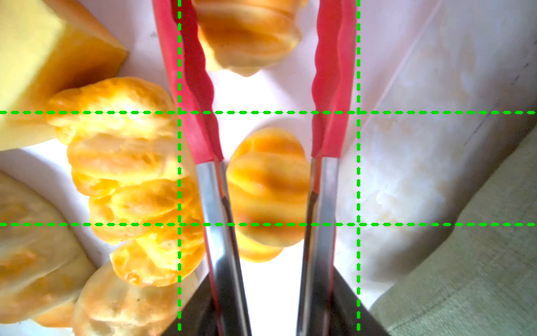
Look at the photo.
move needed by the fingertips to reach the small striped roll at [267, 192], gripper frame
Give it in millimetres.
The end effector reaches the small striped roll at [267, 192] with its fingertips after moving 2 millimeters to the left, 26 millimeters up and 29 millimeters forward.
